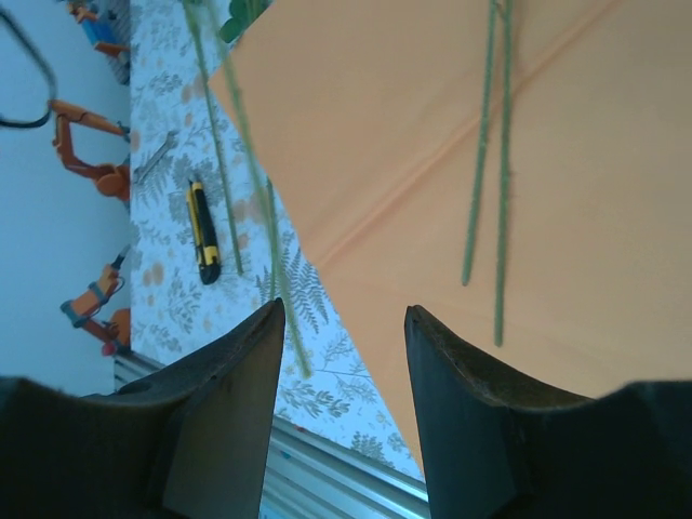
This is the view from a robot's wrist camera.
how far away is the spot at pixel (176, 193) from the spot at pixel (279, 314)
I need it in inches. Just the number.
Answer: 22.8
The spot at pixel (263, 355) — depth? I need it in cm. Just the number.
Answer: 11.3
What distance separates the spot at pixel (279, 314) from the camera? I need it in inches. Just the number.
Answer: 5.4
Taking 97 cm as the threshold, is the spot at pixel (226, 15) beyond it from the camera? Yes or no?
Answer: No.
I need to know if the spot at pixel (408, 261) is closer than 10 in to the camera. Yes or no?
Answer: No.
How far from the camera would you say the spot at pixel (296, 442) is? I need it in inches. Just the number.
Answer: 19.4
